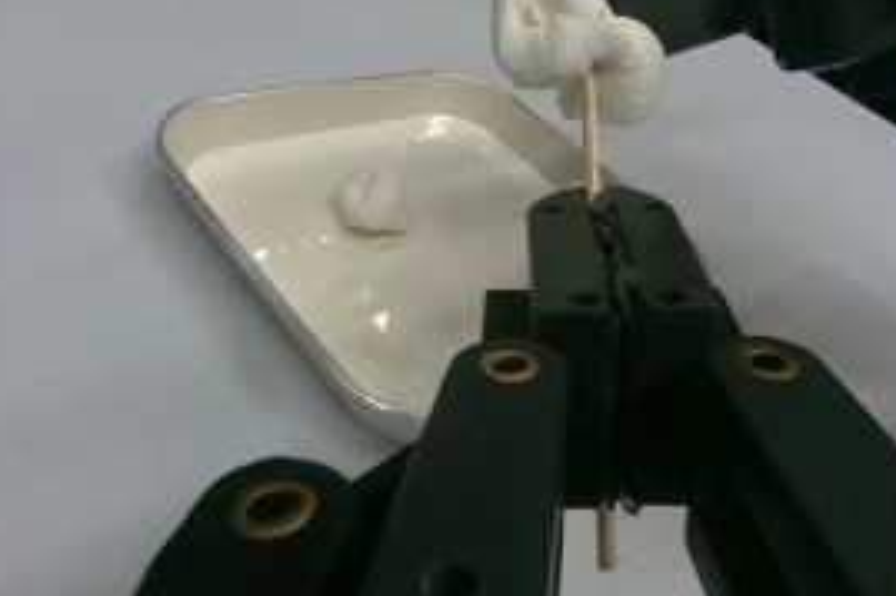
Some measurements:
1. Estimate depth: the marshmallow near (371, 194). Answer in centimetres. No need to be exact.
From where the picture was taken, the marshmallow near (371, 194) is about 24 cm away.
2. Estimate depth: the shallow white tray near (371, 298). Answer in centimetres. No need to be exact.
From where the picture was taken, the shallow white tray near (371, 298) is about 22 cm away.
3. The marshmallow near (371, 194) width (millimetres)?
For the marshmallow near (371, 194), the width is 24 mm.
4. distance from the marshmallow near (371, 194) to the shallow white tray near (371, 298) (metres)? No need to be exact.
The real-world distance between the marshmallow near (371, 194) and the shallow white tray near (371, 298) is approximately 0.04 m.
